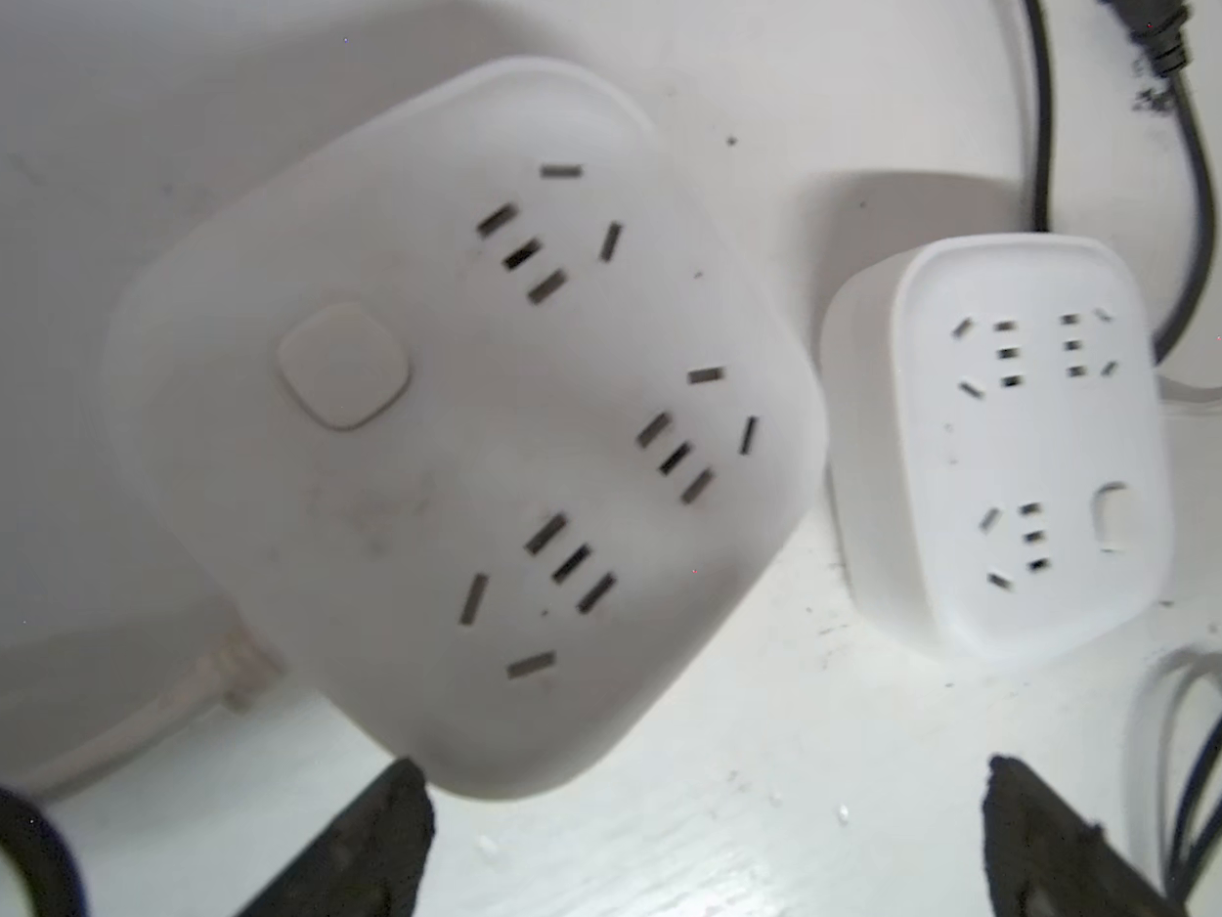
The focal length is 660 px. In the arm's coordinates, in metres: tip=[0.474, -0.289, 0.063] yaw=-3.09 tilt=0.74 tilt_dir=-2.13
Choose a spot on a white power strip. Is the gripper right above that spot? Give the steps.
White power strip: at (988, 367)
Where the gripper would land: (644, 743)
Offset right in the image: about 0.085 m
Offset up in the image: about 0.069 m
Image right, in the arm's axes = (cos(yaw), sin(yaw)) = (cos(-3.09), sin(-3.09)) = (-0.999, -0.052)
Image up, in the arm's axes = (-sin(yaw), cos(yaw)) = (0.052, -0.999)
Move = offset right * image right + offset up * image up = 0.085 * (-0.999, -0.052) + 0.069 * (0.052, -0.999) = (-0.081, -0.073) m
New position = tip + move = (0.474, -0.289) + (-0.081, -0.073) = (0.393, -0.362) m
Distance to move = sqrt((-0.081)^2 + (-0.073)^2) = 0.109 m
Lined up (within 0.02 m)? 0.109 >= 0.02, so no
